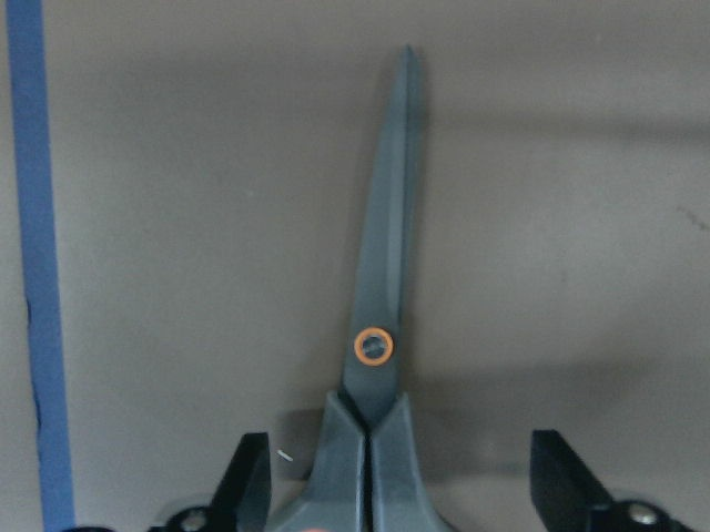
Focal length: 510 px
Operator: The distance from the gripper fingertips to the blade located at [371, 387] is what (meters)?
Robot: 0.029
